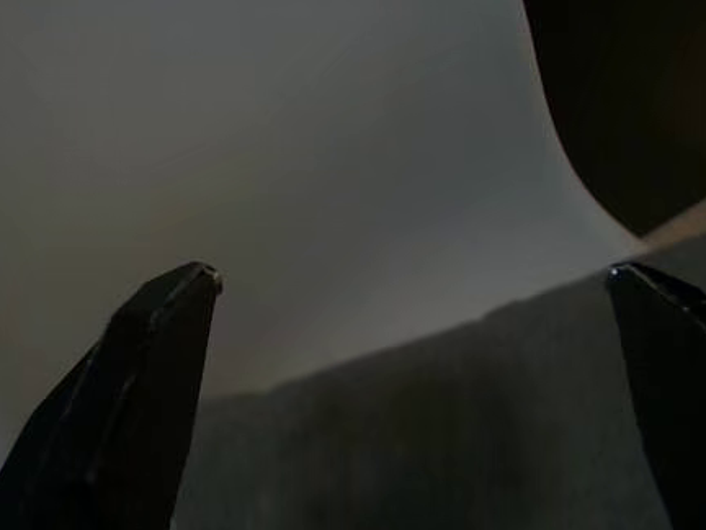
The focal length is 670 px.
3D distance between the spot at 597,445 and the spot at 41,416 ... 26.1 cm
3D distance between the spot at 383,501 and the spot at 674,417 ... 21.2 cm
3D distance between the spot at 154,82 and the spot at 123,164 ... 3.6 cm
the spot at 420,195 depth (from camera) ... 39.6 cm
